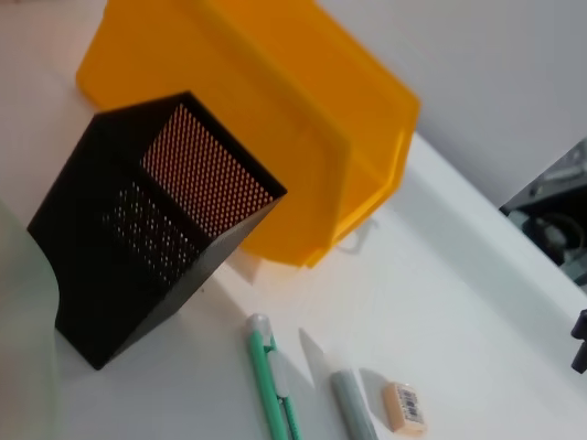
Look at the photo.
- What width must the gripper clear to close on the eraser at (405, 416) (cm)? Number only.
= 2
